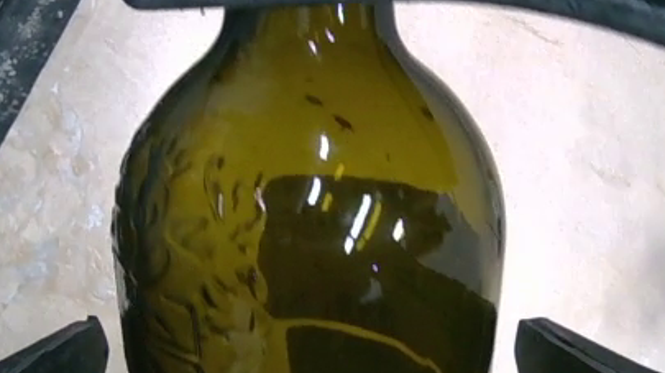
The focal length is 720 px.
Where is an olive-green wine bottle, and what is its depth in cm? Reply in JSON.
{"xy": [311, 196], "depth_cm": 10.6}
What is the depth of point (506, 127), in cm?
34.4
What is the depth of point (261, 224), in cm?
10.6
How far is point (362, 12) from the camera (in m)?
0.11
